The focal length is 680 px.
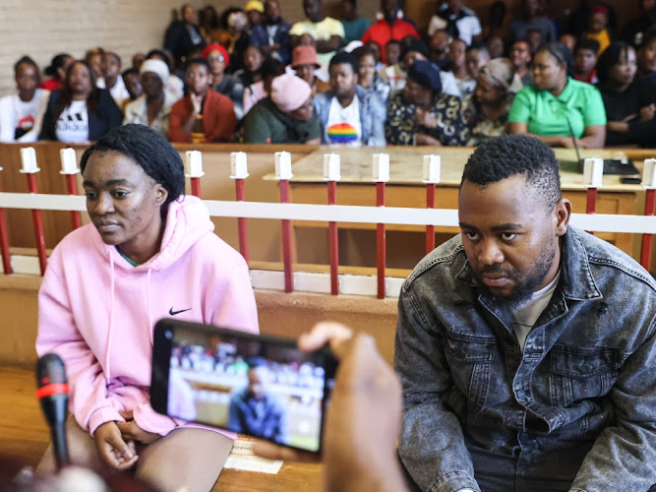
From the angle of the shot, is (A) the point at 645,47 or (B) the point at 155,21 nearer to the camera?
(A) the point at 645,47

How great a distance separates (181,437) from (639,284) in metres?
1.18

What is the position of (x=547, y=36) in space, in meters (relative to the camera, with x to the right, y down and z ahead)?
(2.19, -2.09, 6.76)

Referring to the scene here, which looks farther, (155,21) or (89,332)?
(155,21)

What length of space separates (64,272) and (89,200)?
234 mm

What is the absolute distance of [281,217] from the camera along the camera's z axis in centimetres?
245

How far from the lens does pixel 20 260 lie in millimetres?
2838

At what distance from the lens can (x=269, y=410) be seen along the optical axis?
915mm

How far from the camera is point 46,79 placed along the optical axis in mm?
6896

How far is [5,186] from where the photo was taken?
453cm

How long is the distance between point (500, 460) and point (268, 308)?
1139mm

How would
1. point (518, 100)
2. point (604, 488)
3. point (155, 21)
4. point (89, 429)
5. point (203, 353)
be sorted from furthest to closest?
1. point (155, 21)
2. point (518, 100)
3. point (89, 429)
4. point (604, 488)
5. point (203, 353)

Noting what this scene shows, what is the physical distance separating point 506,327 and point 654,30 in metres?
3.92

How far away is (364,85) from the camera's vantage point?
493cm

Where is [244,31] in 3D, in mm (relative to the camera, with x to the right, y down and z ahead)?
(-922, -2361, 7528)

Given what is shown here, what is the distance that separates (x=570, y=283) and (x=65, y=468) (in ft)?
3.99

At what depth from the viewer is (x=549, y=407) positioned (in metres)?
1.61

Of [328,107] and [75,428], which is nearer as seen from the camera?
[75,428]

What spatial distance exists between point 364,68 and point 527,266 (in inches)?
144

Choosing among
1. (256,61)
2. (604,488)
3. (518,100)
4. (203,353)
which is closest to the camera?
(203,353)

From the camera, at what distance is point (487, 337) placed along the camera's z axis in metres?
1.60

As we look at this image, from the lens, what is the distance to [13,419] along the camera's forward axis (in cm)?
254

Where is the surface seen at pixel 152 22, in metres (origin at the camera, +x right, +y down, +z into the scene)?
(-2.17, -2.77, 8.47)
